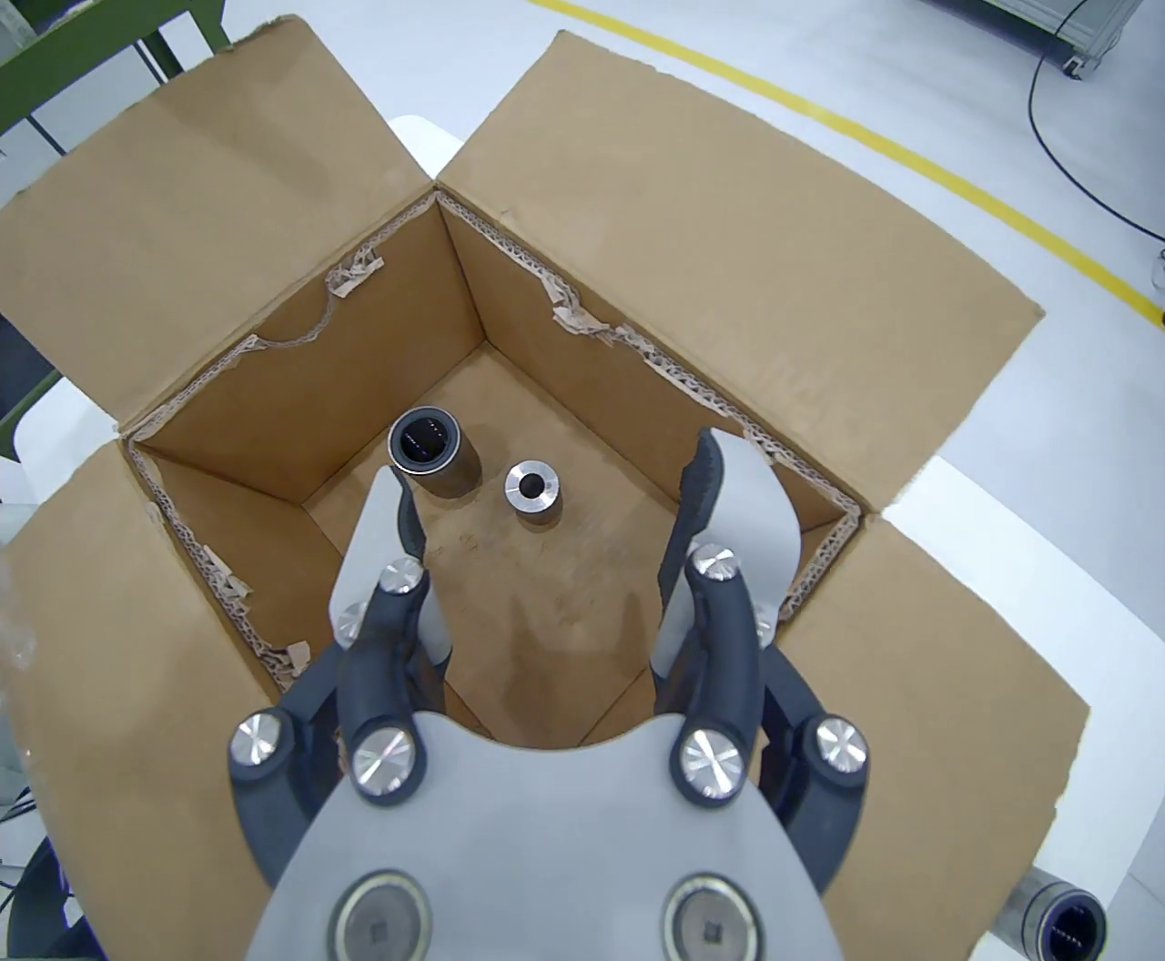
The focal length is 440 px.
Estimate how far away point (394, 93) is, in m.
1.538
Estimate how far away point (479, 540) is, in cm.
34.3
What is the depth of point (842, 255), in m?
0.193
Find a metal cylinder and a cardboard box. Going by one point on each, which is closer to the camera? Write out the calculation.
Metal cylinder: at (422, 449), depth ~ 32.4 cm
Cardboard box: at (629, 265), depth ~ 22.0 cm
Depths: 22.0 < 32.4
Answer: cardboard box
